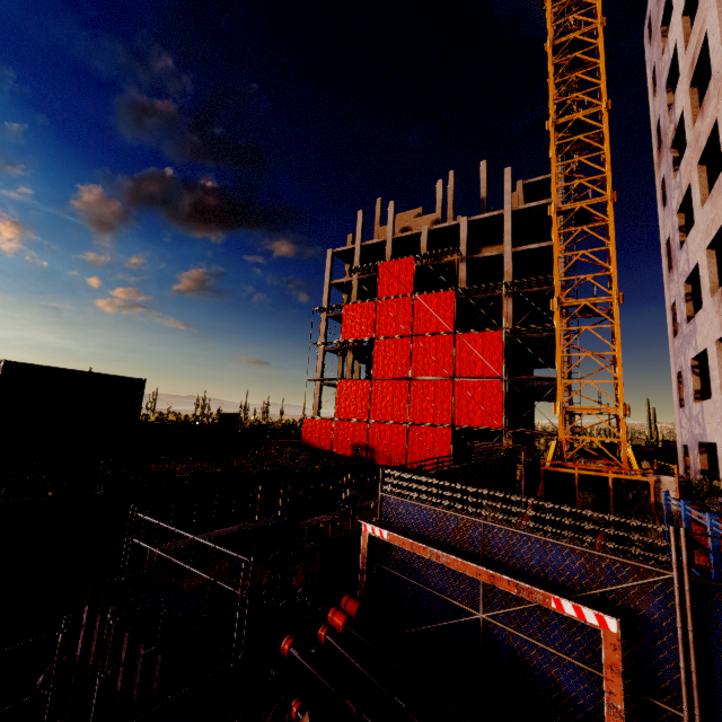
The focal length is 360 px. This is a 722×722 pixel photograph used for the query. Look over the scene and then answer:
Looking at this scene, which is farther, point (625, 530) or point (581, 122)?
point (581, 122)

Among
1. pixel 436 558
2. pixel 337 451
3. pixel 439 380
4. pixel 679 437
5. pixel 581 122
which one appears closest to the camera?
pixel 436 558

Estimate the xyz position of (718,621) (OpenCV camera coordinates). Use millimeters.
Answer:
(3093, 2252, 3127)

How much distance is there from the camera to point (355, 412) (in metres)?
34.9

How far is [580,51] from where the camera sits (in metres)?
19.1

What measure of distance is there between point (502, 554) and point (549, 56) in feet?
85.1

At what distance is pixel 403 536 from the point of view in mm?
5281

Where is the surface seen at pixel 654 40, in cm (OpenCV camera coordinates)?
(1855, -2025, 2278)

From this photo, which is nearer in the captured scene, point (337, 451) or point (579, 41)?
point (579, 41)

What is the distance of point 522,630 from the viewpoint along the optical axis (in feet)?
14.0

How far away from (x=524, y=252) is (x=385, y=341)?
14.7 metres

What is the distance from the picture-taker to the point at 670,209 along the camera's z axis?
2056cm

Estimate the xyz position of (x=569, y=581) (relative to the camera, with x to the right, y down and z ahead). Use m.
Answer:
(2.29, 2.43, 3.98)

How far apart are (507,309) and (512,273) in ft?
12.5

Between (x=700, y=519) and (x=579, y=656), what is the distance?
716 centimetres

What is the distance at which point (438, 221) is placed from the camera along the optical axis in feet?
134

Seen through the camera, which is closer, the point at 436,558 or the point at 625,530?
the point at 436,558

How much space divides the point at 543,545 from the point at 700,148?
20227mm

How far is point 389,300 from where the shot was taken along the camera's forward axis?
3522 cm

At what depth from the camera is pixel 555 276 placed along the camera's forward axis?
17.6 m

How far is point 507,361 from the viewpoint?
1180 inches

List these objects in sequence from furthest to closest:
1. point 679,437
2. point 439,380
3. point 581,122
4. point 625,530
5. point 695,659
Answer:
point 439,380 → point 679,437 → point 581,122 → point 625,530 → point 695,659

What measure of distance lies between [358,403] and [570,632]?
1228 inches
